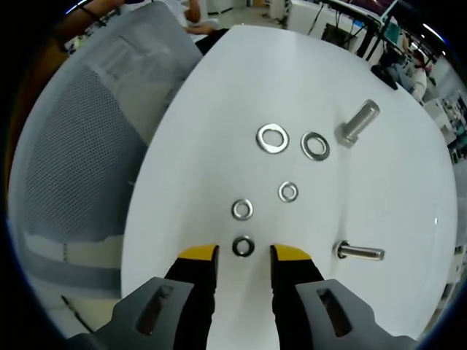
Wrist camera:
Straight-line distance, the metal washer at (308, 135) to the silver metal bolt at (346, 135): 50 mm.
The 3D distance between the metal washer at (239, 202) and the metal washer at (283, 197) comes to 41 mm.
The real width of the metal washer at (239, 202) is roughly 18 mm.
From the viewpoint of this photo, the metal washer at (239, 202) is 138 mm away.
